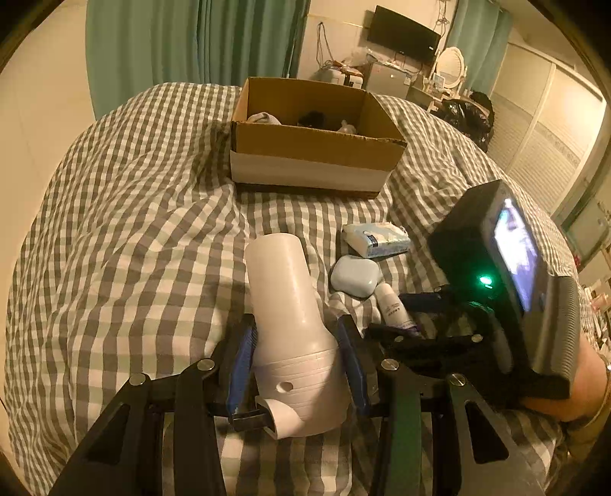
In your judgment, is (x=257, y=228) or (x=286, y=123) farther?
(x=286, y=123)

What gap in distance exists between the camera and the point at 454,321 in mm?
168

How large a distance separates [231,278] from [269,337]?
6.8 cm

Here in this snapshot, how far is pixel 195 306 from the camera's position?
0.125 metres

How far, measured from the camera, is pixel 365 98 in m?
0.333

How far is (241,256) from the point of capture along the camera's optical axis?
0.183 meters

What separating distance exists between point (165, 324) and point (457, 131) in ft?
2.269

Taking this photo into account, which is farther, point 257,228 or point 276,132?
point 257,228

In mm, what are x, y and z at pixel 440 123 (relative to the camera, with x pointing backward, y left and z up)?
(-428, -358, 343)

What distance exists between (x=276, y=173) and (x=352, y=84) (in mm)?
1754

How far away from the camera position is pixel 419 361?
123mm

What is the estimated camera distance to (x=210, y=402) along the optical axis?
6.2cm

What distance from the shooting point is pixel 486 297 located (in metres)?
0.072

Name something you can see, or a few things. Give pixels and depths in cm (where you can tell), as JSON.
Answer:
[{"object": "wall TV", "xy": [402, 32]}, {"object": "white plastic bottle", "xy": [290, 309], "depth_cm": 10.4}, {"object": "open cardboard box", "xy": [313, 140], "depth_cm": 23.4}, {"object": "lit screen", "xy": [518, 282]}]

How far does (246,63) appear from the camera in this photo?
1518 mm

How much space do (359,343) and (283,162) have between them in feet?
0.747

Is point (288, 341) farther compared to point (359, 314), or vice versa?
point (359, 314)

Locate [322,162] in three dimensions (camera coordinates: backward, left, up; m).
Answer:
(-0.261, -0.031, 0.117)
